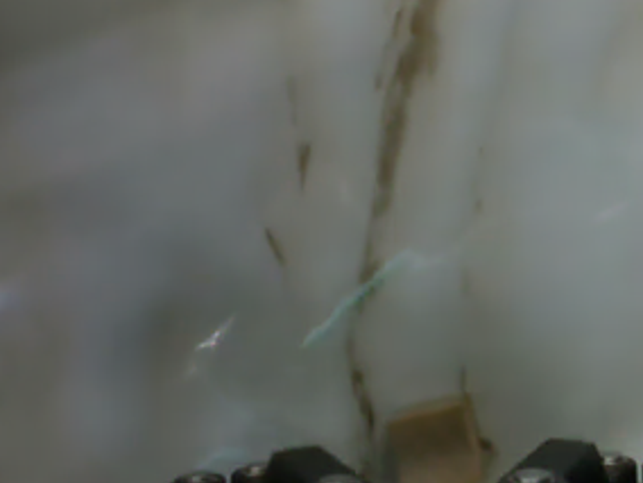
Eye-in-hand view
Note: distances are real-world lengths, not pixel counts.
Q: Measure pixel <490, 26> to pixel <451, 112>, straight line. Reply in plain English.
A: The distance separating pixel <490, 26> and pixel <451, 112> is roughly 0.025 meters.
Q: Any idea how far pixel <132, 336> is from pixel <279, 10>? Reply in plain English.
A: The direct distance between pixel <132, 336> and pixel <279, 10> works out to 0.097 meters.
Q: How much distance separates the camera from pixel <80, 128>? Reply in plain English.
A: The distance from the camera to pixel <80, 128> is 0.288 meters.
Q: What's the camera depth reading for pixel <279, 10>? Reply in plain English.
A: The distance from the camera to pixel <279, 10> is 0.274 meters.
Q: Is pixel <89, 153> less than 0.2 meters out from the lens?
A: nope
